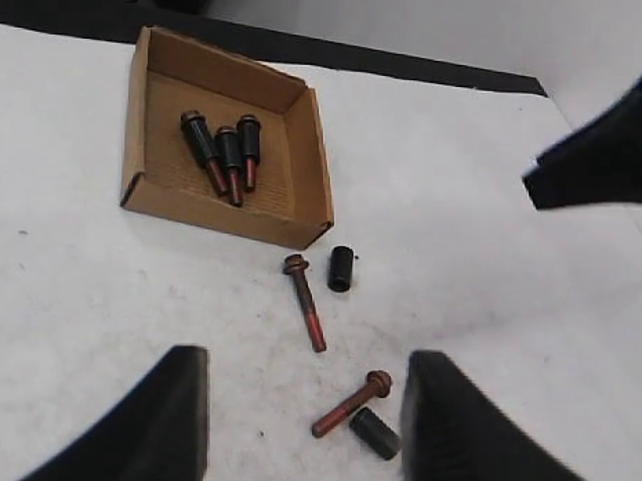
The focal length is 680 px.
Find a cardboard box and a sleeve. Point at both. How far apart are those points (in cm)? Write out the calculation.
Cardboard box: pixel (221, 217), depth ≈ 48.9 cm
Sleeve: pixel (341, 268), depth ≈ 52.4 cm
Difference in the image plane ≈ 9.7 cm
Depth difference = 52.4 - 48.9 = 3.5 cm
Straight-line distance = √(difference in the image plane² + depth difference²) = √(9.7² + 3.5²) = 10.3 cm
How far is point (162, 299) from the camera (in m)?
0.447
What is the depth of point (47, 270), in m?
0.418
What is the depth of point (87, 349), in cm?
40.2
